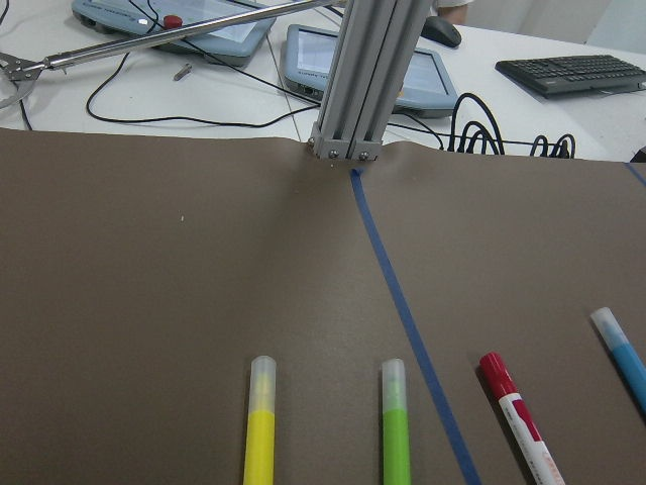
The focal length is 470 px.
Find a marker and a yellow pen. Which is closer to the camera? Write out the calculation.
Marker: at (539, 460), depth ≈ 28.9 cm
Yellow pen: at (258, 454), depth ≈ 25.9 cm
Compare the depths: 25.9 < 28.9
Answer: yellow pen
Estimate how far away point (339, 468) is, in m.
0.270
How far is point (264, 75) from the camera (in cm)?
77.7
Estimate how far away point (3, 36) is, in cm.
68.7
